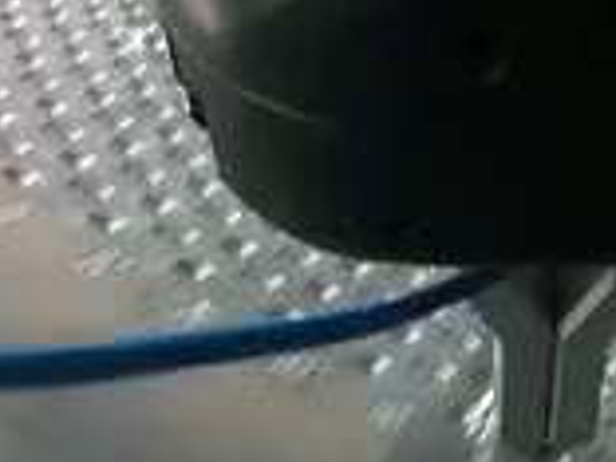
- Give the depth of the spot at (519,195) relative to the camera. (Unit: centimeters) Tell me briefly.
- Somewhere near 8.7 centimeters.
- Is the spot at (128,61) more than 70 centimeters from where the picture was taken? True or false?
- false
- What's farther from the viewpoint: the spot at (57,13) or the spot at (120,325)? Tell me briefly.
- I think the spot at (57,13).
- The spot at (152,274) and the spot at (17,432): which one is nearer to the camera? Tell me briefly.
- The spot at (17,432), I think.
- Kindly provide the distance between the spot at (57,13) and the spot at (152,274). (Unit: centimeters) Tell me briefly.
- Roughly 15.0 centimeters in a straight line.
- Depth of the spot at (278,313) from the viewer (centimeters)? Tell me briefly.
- About 23.6 centimeters from the camera.
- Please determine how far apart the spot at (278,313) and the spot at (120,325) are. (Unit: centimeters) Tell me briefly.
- My estimate is 3.7 centimeters.
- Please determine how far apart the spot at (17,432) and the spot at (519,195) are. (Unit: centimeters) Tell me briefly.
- Somewhere around 10.7 centimeters.
